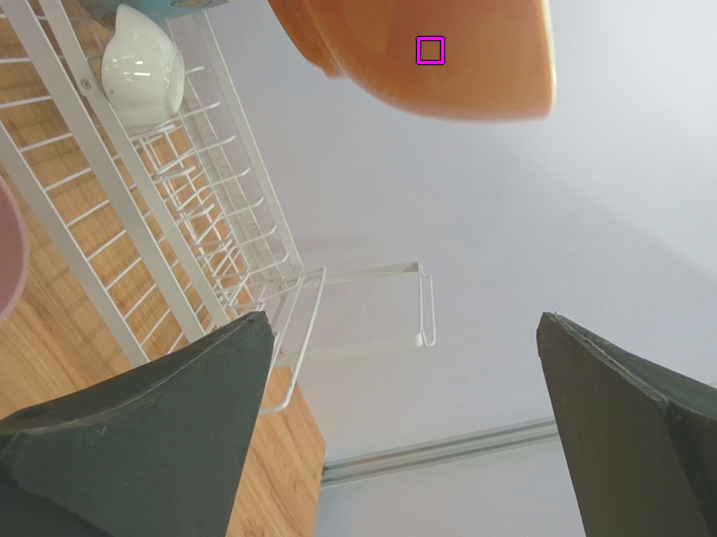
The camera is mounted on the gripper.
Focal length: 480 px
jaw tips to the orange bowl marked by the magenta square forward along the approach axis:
3.9 cm
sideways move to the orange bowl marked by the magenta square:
0.6 cm right
